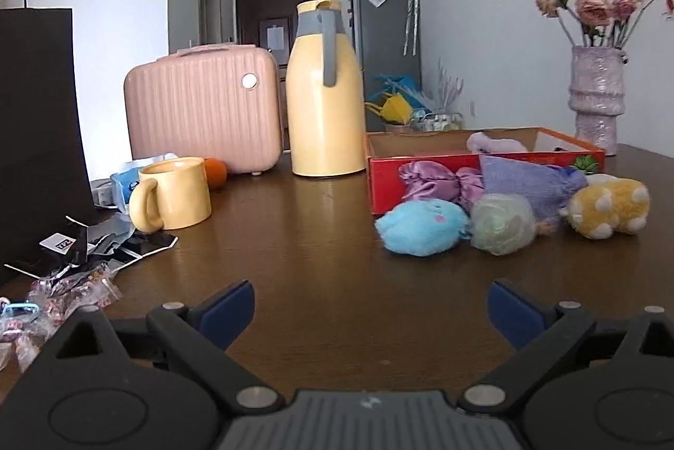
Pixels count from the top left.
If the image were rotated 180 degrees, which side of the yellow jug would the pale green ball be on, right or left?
left
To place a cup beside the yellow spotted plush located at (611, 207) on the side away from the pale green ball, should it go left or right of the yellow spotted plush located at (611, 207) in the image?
right
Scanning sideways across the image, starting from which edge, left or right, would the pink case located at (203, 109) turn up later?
right
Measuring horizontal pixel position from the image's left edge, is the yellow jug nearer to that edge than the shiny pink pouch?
yes
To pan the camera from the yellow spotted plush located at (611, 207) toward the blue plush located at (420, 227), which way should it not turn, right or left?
right
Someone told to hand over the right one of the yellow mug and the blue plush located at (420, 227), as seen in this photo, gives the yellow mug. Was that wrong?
yes
